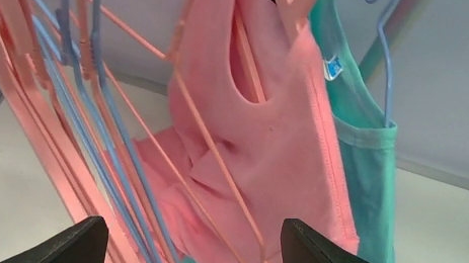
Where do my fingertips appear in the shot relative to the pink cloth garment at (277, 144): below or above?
Below
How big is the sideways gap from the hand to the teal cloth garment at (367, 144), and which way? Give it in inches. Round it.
Right 5 in
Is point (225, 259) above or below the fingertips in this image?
Below
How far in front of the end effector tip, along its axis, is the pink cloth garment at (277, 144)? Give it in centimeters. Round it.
14 cm
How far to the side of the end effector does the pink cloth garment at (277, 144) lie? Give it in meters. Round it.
Right 0.06 m
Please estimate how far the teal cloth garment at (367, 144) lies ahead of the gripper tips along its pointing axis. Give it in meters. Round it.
0.12 m
